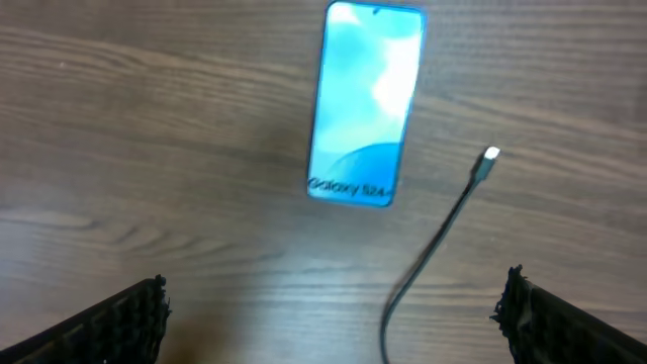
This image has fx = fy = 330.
Compared with the fingertips, the phone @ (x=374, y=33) sits off to the side by 3.9 cm right.
The gripper's remaining advance to be level with the phone is 20.4 cm.
In the gripper's camera frame, the direction toward the phone is up.
